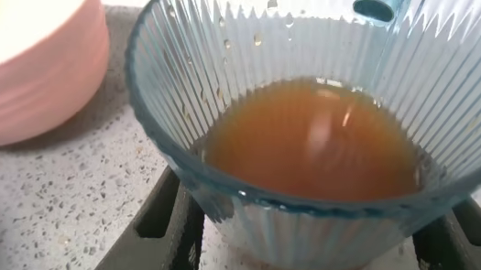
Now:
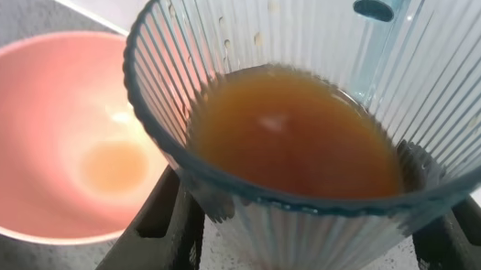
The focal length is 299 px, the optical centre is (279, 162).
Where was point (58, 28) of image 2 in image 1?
out of view
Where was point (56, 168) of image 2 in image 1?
out of view
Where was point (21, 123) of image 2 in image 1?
out of view
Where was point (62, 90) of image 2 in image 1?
out of view
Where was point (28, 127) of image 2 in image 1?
out of view
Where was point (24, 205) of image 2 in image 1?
out of view
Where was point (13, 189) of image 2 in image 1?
out of view
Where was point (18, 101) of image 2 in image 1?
out of view
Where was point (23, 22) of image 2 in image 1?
out of view
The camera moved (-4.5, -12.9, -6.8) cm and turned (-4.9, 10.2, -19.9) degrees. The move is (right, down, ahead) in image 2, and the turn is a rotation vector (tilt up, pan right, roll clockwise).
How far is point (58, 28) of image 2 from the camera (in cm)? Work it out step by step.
In image 1: out of view, so can't triangulate
Estimated depth: about 27.7 cm
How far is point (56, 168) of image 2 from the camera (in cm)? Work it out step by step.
In image 1: out of view, so can't triangulate
Estimated depth: about 21.7 cm
